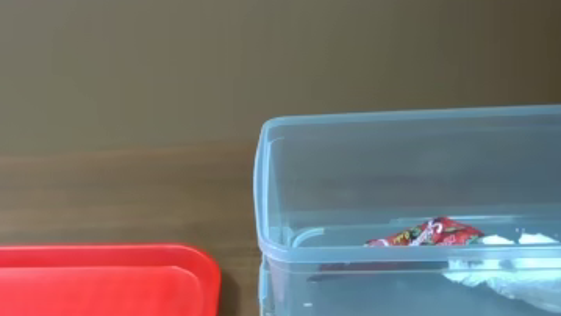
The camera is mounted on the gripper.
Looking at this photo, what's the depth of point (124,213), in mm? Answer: Estimated at 489 mm.
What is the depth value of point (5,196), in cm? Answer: Around 52.9 cm.
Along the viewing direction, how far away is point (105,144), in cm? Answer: It's roughly 62.7 cm from the lens.
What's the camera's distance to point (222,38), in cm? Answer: 57.6 cm, roughly.
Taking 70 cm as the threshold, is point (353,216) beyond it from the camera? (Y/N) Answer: N.
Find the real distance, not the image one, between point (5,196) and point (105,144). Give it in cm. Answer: My estimate is 13.8 cm.
